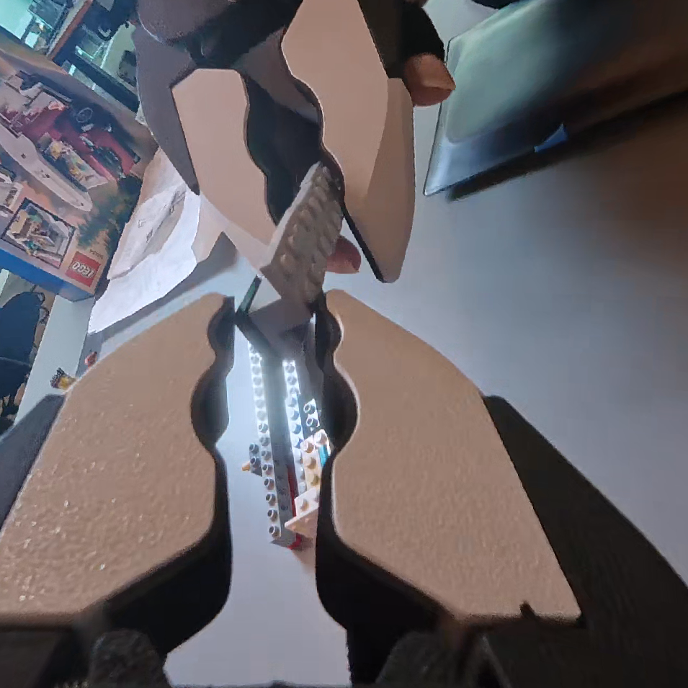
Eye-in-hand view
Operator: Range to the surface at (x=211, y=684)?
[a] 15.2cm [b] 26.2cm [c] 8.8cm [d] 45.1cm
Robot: [b] 26.2cm
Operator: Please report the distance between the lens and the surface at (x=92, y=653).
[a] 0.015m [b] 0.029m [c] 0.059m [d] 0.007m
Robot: [c] 0.059m
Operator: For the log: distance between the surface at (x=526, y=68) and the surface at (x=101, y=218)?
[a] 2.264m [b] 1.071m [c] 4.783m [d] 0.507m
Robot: [d] 0.507m
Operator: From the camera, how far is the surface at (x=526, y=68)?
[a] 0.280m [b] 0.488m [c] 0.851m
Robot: [a] 0.280m
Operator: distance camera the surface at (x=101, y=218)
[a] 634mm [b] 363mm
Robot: [a] 634mm
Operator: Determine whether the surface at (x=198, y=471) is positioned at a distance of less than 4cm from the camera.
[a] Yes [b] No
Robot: [b] No
